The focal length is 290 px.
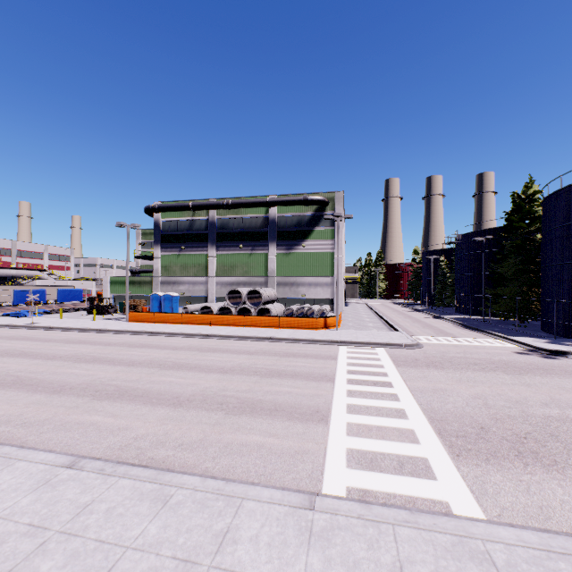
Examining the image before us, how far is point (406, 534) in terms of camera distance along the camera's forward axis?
171 inches

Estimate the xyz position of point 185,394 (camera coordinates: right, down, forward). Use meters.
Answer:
(-3.71, 4.00, 10.54)

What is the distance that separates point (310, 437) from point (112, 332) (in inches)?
860

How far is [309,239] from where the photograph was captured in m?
34.3

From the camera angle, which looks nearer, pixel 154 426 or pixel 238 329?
pixel 154 426

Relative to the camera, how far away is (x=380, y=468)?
249 inches

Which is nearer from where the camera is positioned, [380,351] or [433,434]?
[433,434]

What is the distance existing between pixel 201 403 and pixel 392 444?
20.1 ft

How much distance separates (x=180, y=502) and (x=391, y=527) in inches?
138

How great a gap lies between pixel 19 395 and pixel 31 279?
267ft

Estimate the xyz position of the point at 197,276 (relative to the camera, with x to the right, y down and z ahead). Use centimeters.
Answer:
(-1151, -122, 3703)

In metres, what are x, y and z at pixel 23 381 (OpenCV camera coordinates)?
(-10.83, 3.93, 11.81)

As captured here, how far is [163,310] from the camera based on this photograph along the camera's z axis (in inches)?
1417

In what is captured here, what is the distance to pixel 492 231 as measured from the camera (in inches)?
1538

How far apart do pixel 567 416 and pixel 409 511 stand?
8.14 m

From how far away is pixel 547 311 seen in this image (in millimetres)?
25406

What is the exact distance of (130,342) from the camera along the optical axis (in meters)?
19.9

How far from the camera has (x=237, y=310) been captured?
29.3 m

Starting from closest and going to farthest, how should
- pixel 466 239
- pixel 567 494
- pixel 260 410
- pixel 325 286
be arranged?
pixel 567 494, pixel 260 410, pixel 325 286, pixel 466 239

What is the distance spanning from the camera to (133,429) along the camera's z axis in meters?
7.95

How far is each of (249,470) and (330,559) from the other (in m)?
2.69

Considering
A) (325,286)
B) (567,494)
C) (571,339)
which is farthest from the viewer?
(325,286)

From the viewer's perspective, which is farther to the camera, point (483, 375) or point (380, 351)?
point (380, 351)
